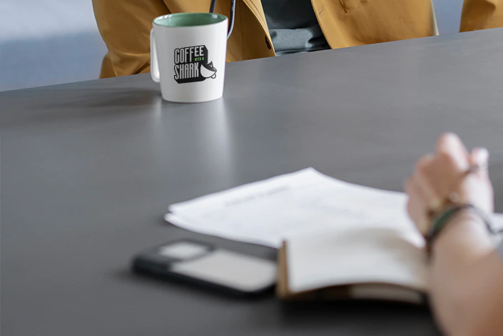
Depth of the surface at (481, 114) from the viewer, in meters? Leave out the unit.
1.432

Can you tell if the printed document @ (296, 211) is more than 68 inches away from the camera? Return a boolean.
false

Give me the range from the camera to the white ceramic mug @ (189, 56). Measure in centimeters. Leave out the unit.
152.3

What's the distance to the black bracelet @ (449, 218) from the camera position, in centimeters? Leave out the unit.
97.6

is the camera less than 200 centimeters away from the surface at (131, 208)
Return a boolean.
true

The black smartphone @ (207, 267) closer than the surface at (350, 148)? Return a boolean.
true

